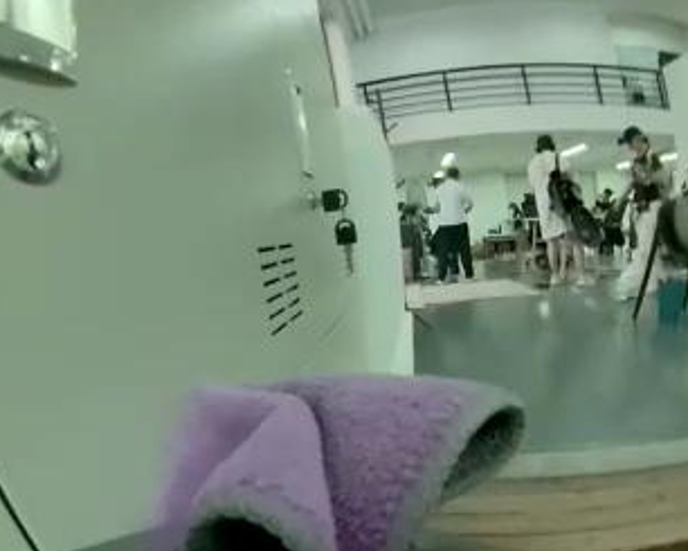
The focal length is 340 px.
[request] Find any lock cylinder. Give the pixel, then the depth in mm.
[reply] (25,147), 67 mm
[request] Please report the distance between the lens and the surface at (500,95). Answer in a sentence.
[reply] Measured from the camera, the surface at (500,95) is 5767 mm away.
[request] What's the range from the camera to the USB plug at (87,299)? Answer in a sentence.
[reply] This image doesn't seem to have a USB plug in it.
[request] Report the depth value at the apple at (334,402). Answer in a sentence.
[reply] I don't see an apple.
